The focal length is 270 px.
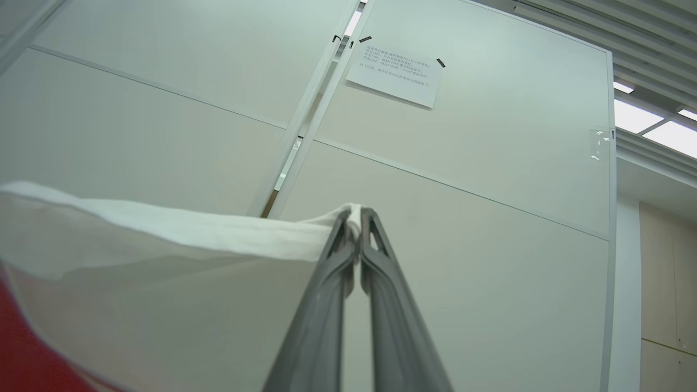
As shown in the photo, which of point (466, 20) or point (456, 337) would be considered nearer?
point (456, 337)

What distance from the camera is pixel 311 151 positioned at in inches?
31.61

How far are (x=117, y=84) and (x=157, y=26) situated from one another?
25.3cm

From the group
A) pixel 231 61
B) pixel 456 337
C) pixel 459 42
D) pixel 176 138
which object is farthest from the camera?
pixel 459 42

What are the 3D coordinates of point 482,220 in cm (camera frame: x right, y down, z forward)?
(39.7, 7.6, 79.7)

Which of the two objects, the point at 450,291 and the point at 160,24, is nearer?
the point at 450,291

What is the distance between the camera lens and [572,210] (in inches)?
33.06

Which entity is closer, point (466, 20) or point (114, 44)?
point (114, 44)

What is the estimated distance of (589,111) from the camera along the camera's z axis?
3.205 ft

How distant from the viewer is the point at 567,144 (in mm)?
919

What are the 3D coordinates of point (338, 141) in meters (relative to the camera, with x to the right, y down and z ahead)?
(-0.031, -0.162, 0.823)

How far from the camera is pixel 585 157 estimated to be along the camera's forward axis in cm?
91.0

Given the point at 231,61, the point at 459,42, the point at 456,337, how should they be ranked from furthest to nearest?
the point at 459,42 > the point at 231,61 > the point at 456,337

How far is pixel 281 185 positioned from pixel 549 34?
4.004 ft

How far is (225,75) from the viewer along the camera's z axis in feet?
2.806

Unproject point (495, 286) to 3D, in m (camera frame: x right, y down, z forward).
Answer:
(0.405, 0.254, 0.741)

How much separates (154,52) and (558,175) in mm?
1386

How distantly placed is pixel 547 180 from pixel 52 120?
1.531 meters

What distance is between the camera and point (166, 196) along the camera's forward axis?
0.723m

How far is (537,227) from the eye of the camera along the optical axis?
2.656 feet

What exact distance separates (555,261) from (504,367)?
341 mm

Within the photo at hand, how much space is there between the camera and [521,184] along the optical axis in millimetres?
848

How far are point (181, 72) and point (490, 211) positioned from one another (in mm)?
1058
